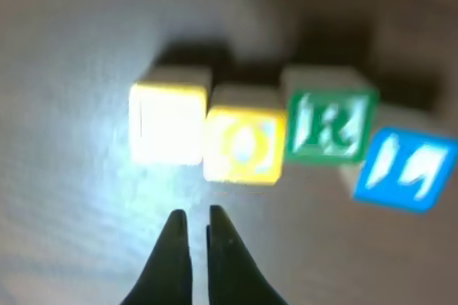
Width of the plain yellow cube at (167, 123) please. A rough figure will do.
29 millimetres, roughly.

